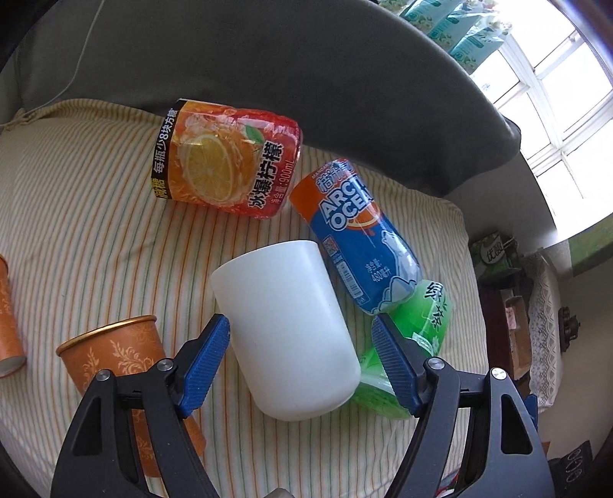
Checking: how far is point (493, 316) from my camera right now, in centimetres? 49.8 cm
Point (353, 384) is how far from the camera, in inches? 4.5 in
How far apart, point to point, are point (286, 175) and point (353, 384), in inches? 5.1 in
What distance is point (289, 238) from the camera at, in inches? 8.1 in
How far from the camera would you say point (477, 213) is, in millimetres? 447 mm
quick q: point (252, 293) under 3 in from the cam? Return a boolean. False
